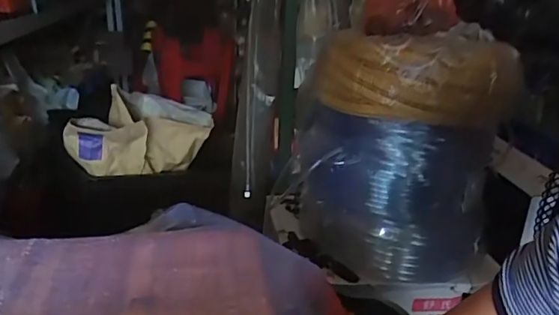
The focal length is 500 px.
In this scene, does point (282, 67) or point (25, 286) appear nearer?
point (25, 286)

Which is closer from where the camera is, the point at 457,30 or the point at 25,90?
the point at 457,30

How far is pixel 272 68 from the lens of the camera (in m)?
1.247

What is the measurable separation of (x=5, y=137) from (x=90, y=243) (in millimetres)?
780

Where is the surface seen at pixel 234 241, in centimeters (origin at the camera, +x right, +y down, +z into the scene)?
(-5.2, 9.7, 57.4)

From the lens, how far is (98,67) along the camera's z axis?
2.086 meters

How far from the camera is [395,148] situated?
0.877m

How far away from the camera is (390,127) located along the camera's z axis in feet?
2.826

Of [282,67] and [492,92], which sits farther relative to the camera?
[282,67]

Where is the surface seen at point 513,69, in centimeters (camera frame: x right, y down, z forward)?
(38.3, -14.4, 81.9)

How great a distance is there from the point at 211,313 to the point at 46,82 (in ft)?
5.037

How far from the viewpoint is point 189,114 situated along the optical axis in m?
1.311

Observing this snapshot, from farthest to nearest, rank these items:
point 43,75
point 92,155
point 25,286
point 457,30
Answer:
point 43,75, point 92,155, point 457,30, point 25,286

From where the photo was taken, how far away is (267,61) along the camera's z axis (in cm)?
123.0

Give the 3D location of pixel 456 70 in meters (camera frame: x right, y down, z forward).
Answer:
(0.278, -0.136, 0.787)

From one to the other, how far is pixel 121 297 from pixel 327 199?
0.526 meters

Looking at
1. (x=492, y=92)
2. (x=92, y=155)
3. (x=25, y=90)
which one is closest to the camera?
(x=492, y=92)

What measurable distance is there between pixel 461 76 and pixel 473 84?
0.92 inches

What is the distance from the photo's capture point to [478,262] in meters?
0.968

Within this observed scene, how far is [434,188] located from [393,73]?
221 millimetres

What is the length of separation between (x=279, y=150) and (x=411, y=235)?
63.3 centimetres

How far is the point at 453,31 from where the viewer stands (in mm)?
915

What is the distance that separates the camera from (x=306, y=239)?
1016 millimetres
